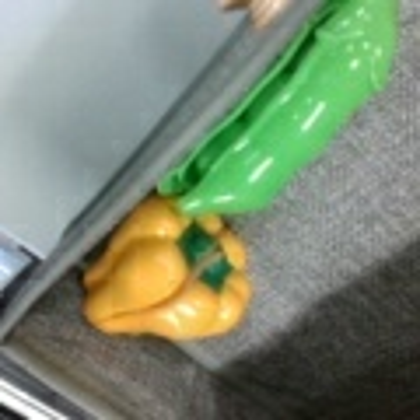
[INFO] the yellow pepper seen at <166, 274> camera depth (meters): 0.165
[INFO] the yellow pepper seen at <166, 274> span across (meters): 0.050
